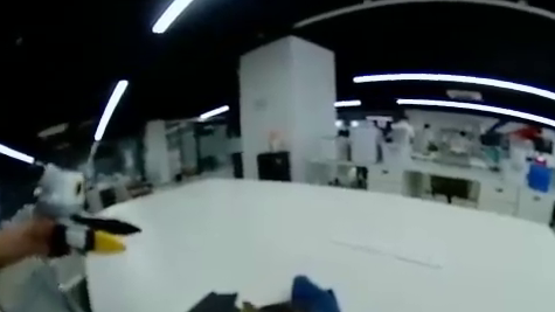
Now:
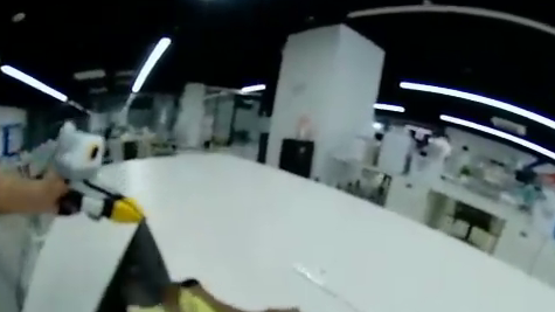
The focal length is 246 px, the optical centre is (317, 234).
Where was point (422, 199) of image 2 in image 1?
[399, 181]
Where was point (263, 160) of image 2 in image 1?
[243, 178]
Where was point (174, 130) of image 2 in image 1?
[145, 169]
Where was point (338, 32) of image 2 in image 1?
[288, 43]
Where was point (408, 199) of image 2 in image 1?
[387, 184]
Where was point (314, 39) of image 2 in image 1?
[268, 54]
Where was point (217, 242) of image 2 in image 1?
[261, 239]
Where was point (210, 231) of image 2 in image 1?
[250, 234]
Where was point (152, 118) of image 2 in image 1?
[119, 164]
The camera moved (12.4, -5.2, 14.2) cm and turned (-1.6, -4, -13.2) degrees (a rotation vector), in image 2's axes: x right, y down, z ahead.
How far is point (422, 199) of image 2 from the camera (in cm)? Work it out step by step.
Match in image 1: (399, 181)
Lens distortion: too large to triangulate
Estimated depth: about 210.0 cm
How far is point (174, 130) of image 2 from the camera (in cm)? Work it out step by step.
Match in image 1: (145, 169)
Lens distortion: too large to triangulate
Estimated depth: about 474.5 cm
